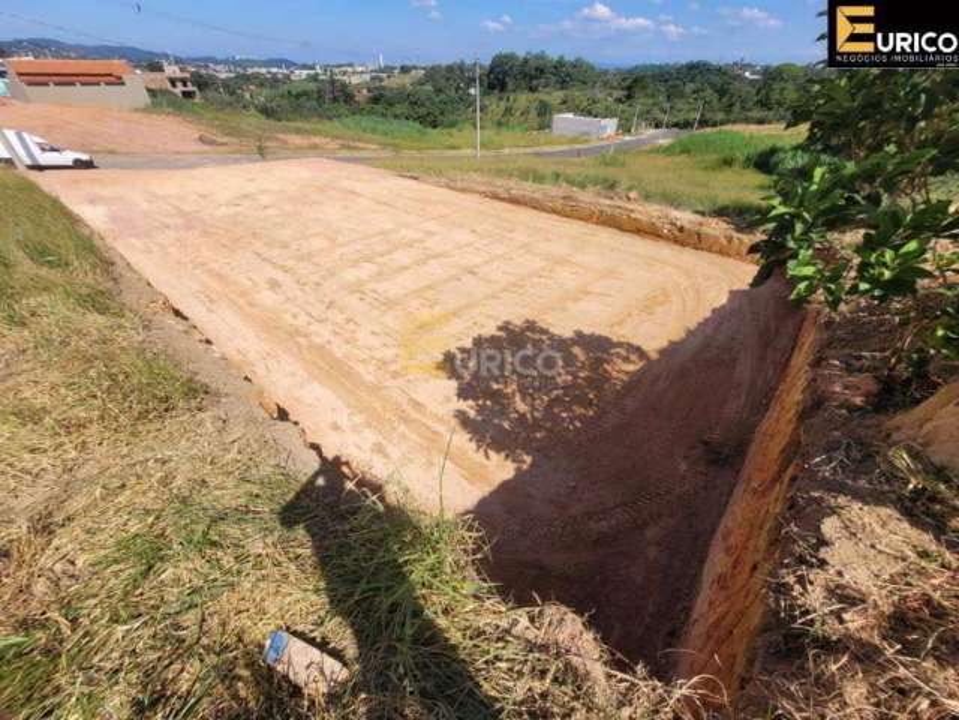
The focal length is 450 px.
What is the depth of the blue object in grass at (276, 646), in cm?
207.6
